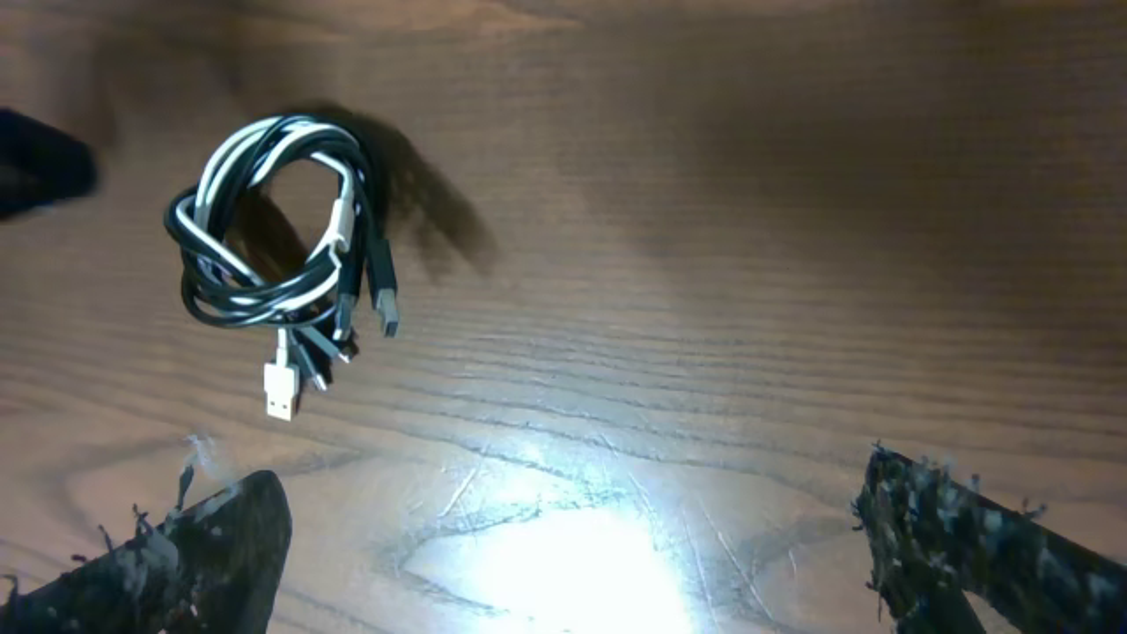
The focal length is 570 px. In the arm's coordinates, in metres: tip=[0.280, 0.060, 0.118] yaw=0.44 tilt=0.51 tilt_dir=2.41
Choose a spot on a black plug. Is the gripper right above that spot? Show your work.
Black plug: at (384, 305)
Where the gripper would land: (632, 417)
Gap right in the image ≈ -0.093 m
Gap up in the image ≈ 0.044 m
Image right, in the arm's axes = (cos(yaw), sin(yaw)) = (cos(0.44), sin(0.44)) = (0.905, 0.426)
Image up, in the arm's axes = (-sin(yaw), cos(yaw)) = (-0.426, 0.905)
Move = gap right × image right + gap up × image up = -0.093 × (0.905, 0.426) + 0.044 × (-0.426, 0.905) = (-0.103, 0.000) m
Target = tip + move = (0.280, 0.060) + (-0.103, 0.000) = (0.177, 0.060) m
Length of the move = √((-0.103)² + 0.000²) = 0.103 m
Lined up (within 0.02 m)? 0.103 ≥ 0.02, so no
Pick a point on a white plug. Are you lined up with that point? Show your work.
White plug: at (284, 391)
Where the gripper would land: (632, 417)
Gap right in the image ≈ -0.153 m
Gap up in the image ≈ 0.007 m
Image right, in the arm's axes = (cos(yaw), sin(yaw)) = (cos(0.44), sin(0.44)) = (0.905, 0.426)
Image up, in the arm's axes = (-sin(yaw), cos(yaw)) = (-0.426, 0.905)
Move = gap right × image right + gap up × image up = -0.153 × (0.905, 0.426) + 0.007 × (-0.426, 0.905) = (-0.141, -0.059) m
Target = tip + move = (0.280, 0.060) + (-0.141, -0.059) = (0.139, 0.001) m
Length of the move = √((-0.141)² + (-0.059)²) = 0.153 m
Lined up (within 0.02 m)? 0.153 ≥ 0.02, so no
